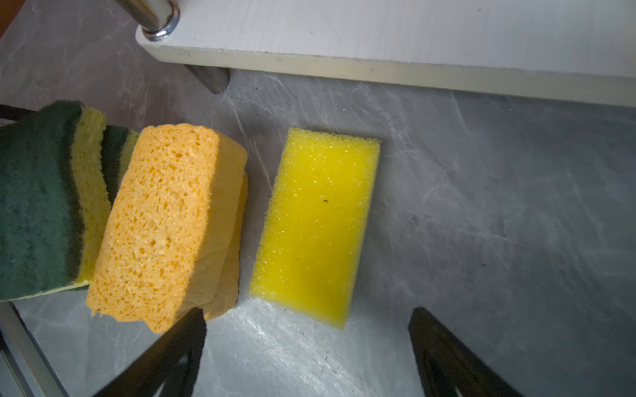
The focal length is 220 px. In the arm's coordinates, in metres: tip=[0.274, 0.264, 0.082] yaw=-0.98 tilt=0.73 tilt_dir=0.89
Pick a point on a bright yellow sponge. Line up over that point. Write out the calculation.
Bright yellow sponge: at (305, 268)
Spot straight below the gripper: (327, 295)
Offset right in the picture ≈ -0.014 m
Offset up in the picture ≈ 0.015 m
Picture right, in the arm's axes = (cos(yaw), sin(yaw)) = (cos(-0.98), sin(-0.98)) = (0.557, -0.830)
Picture up, in the arm's axes = (-sin(yaw), cos(yaw)) = (0.830, 0.557)
Move = offset right × picture right + offset up × picture up = -0.014 × (0.557, -0.830) + 0.015 × (0.830, 0.557) = (0.005, 0.020) m
Goal = tip + move = (0.274, 0.264) + (0.005, 0.020) = (0.279, 0.284) m
Length of the move = √(0.005² + 0.020²) = 0.021 m
Lined up before moving (within 0.02 m)? 0.021 ≥ 0.02, so no
